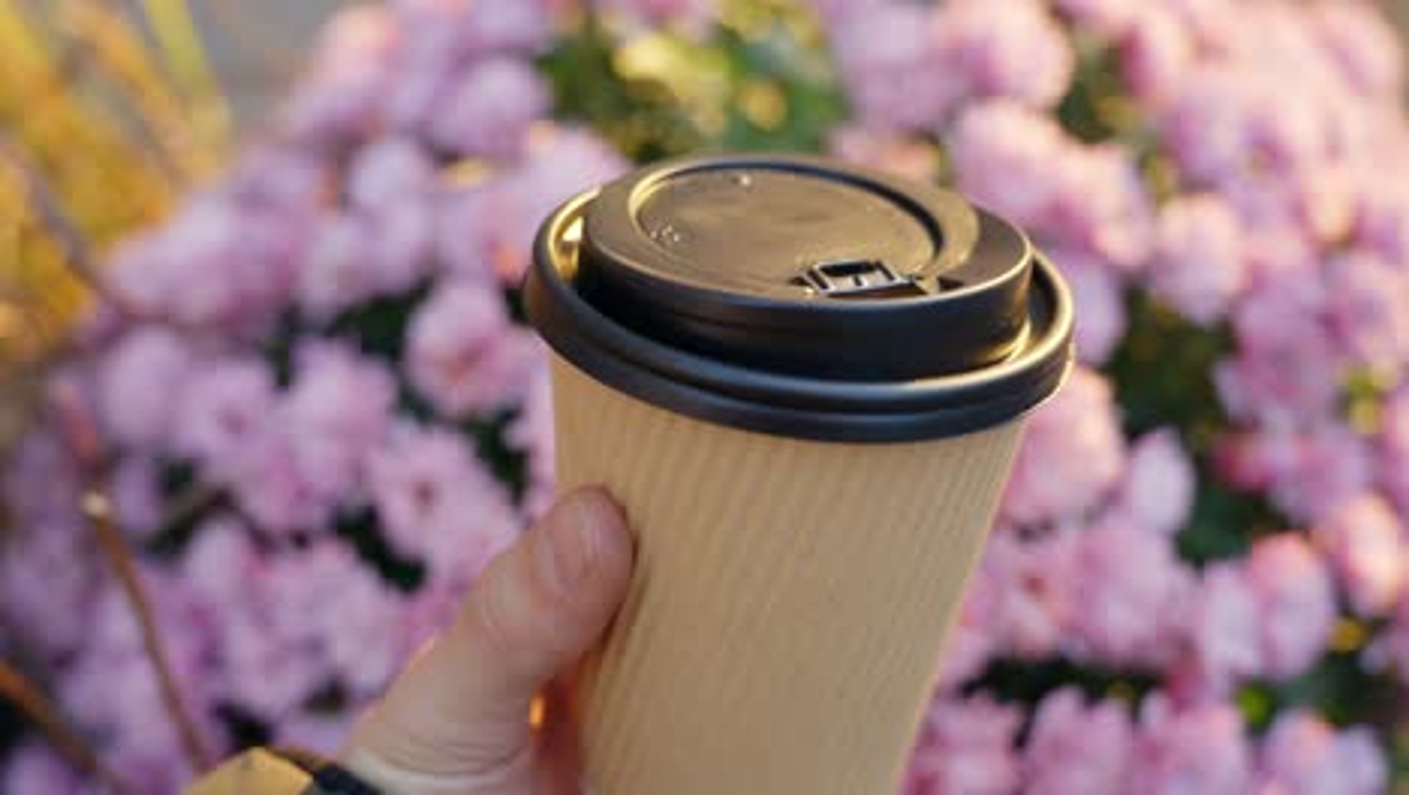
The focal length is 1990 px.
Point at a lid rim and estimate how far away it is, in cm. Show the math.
Pixel: (796, 392)
Edges: (531, 320), (1043, 399)
Size in pixels = sqrt((1043 - 531)^2 + (399 - 320)^2) = 518 px
Actual size: about 8.6 cm
Distance from the camera = focal length * actual size / size in pixels = 1990 * 8.6 / 518 = 33.0 cm
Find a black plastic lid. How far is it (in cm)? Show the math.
Pixel: (802, 302)
Edges: (537, 266), (1067, 332)
Size in pixels = sqrt((1067 - 537)^2 + (332 - 266)^2) = 534 px
Actual size: about 9.1 cm
Distance from the camera = focal length * actual size / size in pixels = 1990 * 9.1 / 534 = 33.9 cm
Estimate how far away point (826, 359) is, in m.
0.330
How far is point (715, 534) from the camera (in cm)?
35.7
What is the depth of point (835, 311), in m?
0.326
